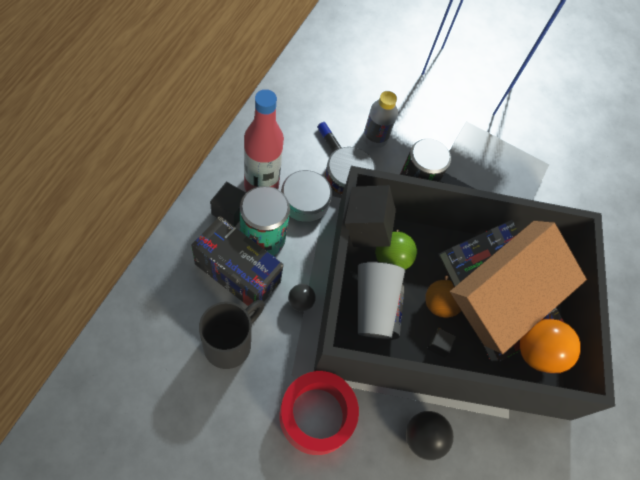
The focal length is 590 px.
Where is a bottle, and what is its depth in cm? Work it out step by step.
Location: (381, 120)
Edges: (369, 114), (394, 123)
Span in the image = √((394 - 369)² + (123 - 114)²) = 27 px
True span ≈ 4.5 cm
Distance from the camera = focal length · true span / span in the image = 590 · 4.5 / 27 = 98.3 cm
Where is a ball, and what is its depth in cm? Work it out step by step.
Location: (301, 297)
Edges: (292, 288), (311, 307)
Span in the image = √((311 - 292)² + (307 - 288)²) = 27 px
True span ≈ 4.1 cm
Distance from the camera = focal length · true span / span in the image = 590 · 4.1 / 27 = 89.6 cm
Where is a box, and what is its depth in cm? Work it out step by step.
Location: (237, 262)
Edges: (201, 234), (272, 290)
Span in the image = √((272 - 201)² + (290 - 234)²) = 90 px
True span ≈ 13.4 cm
Distance from the camera = focal length · true span / span in the image = 590 · 13.4 / 90 = 87.8 cm
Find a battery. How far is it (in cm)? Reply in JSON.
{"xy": [328, 136], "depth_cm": 106.1}
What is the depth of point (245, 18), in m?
2.042
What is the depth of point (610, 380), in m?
0.813
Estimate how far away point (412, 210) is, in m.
0.985
